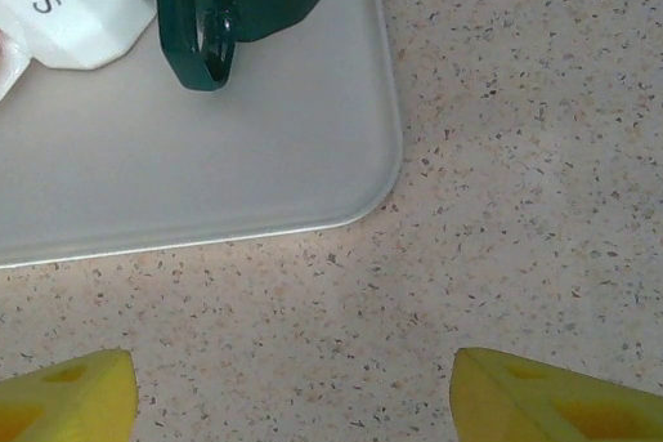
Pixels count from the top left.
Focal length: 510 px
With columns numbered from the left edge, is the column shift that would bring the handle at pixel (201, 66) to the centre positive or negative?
Positive
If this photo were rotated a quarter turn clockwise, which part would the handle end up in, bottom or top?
Top
